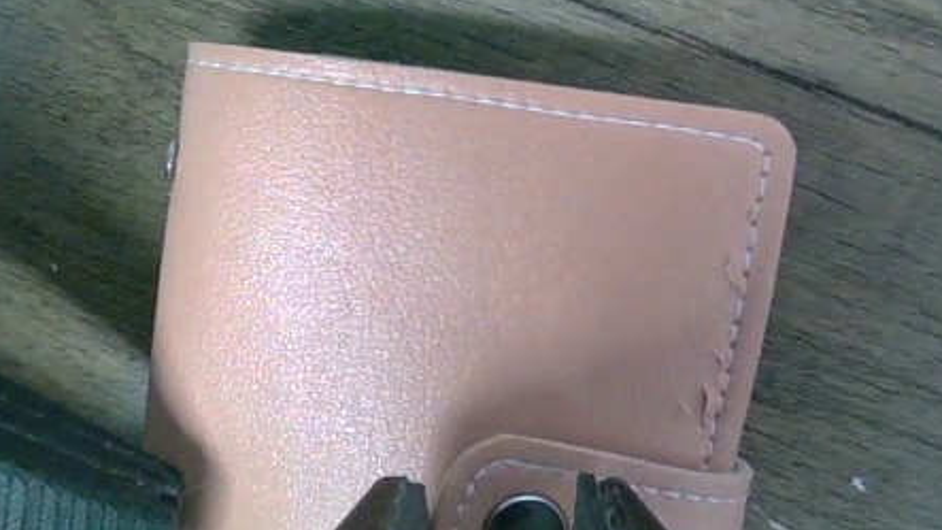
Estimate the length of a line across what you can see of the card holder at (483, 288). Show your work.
Real span ~ 7.9 cm
Edges: (151, 387), (740, 460)
Apparent span = sqrt((740 - 151)**2 + (460 - 387)**2) = 594 px
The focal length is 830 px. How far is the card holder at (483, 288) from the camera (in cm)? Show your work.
Depth = focal length * real span / apparent span = 830 * 7.9 / 594 = 11.0 cm
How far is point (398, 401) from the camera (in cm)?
10.5
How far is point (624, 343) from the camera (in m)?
0.101
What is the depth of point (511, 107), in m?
0.100
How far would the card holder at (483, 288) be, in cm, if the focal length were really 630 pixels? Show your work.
Depth = focal length * real span / apparent span = 630 * 7.9 / 594 = 8.4 cm
